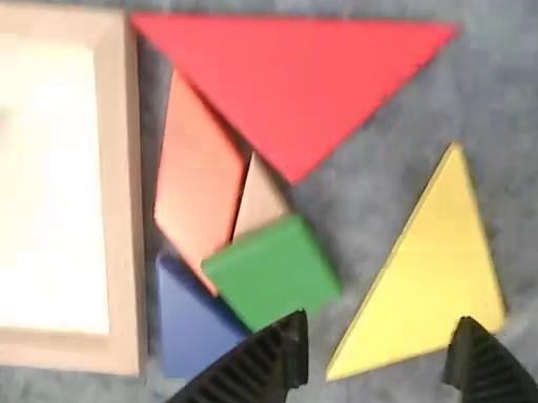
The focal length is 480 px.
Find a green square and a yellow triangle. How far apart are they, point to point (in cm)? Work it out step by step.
Green square: pixel (271, 273), depth ≈ 16.1 cm
Yellow triangle: pixel (437, 278), depth ≈ 16.8 cm
Gap in the image plane ≈ 5.8 cm
Depth gap = 16.8 − 16.1 = 0.7 cm
Straight-line distance = √(gap in the image plane² + depth gap²) = √(5.8² + 0.7²) = 5.8 cm
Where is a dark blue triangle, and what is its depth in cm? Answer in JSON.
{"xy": [202, 327], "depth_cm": 17.0}
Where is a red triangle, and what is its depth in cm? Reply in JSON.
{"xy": [295, 83], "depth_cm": 14.7}
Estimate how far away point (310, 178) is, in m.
0.162
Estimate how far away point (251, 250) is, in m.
0.157
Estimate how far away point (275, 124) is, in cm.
15.1
